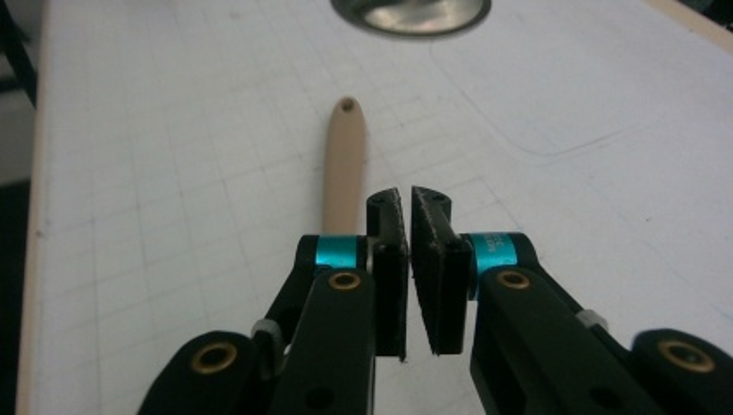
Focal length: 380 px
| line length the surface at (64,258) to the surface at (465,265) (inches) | 8 |
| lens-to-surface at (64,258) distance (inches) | 8 |
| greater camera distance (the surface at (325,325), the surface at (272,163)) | surface at (272,163) |
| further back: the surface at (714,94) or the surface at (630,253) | surface at (714,94) |
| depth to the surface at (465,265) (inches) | 3 |
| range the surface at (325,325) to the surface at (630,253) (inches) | 8 |
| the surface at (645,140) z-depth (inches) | 10 |
